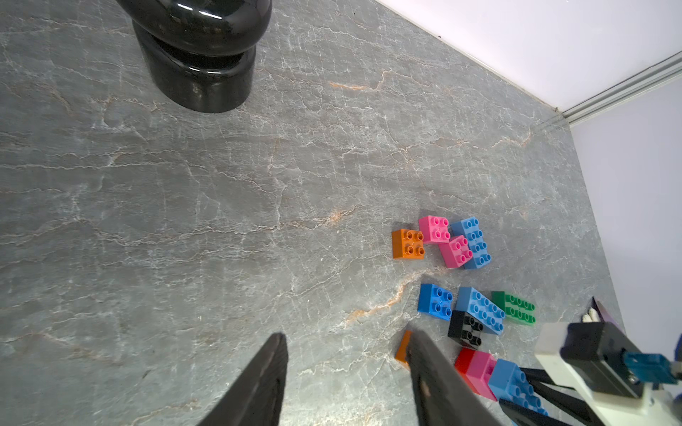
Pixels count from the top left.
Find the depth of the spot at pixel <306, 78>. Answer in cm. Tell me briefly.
The z-distance from the camera to the spot at pixel <306, 78> is 29.9 cm.
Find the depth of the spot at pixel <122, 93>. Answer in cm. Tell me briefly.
The z-distance from the camera to the spot at pixel <122, 93> is 20.8 cm.
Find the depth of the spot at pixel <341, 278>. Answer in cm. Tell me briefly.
The z-distance from the camera to the spot at pixel <341, 278> is 25.6 cm.
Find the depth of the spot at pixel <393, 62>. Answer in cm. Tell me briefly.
The z-distance from the camera to the spot at pixel <393, 62> is 38.3 cm.
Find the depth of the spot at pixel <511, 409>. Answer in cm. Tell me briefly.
The z-distance from the camera to the spot at pixel <511, 409> is 22.4 cm.
